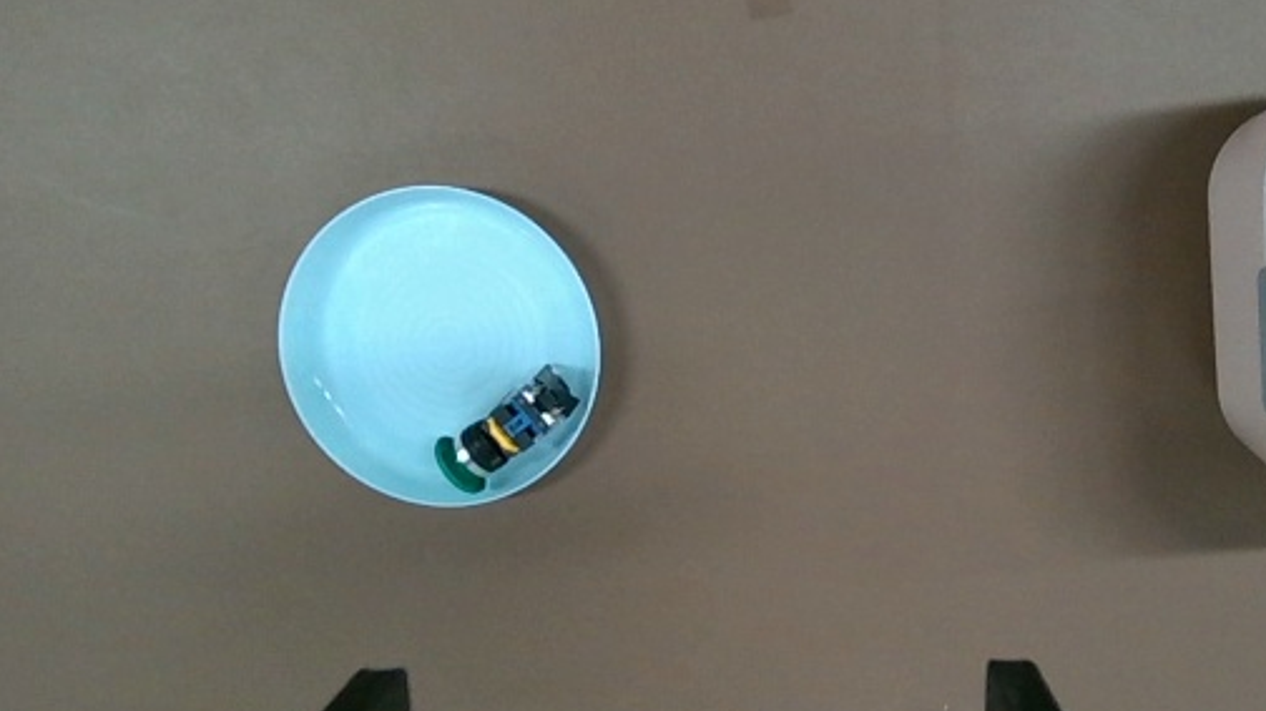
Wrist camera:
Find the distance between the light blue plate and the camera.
Approximately 56.1cm.
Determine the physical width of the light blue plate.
Approximately 18.5cm.
